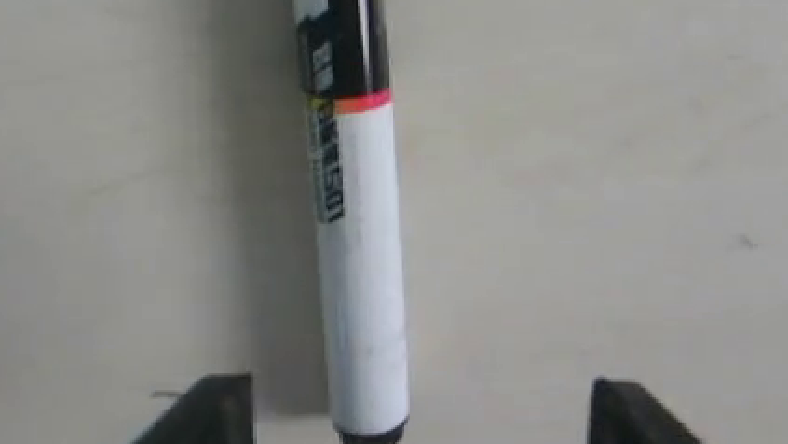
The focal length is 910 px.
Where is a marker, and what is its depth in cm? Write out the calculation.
Position in the image: (362, 280)
Opposite edges: (307, 126), (391, 120)
Size in pixels = sqrt((391 - 307)^2 + (126 - 120)^2) = 84 px
True size: about 1.4 cm
Distance = focal length * true size / size in pixels = 910 * 1.4 / 84 = 15.2 cm
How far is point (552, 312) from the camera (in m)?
0.181
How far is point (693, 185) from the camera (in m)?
0.175
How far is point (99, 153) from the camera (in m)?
0.159
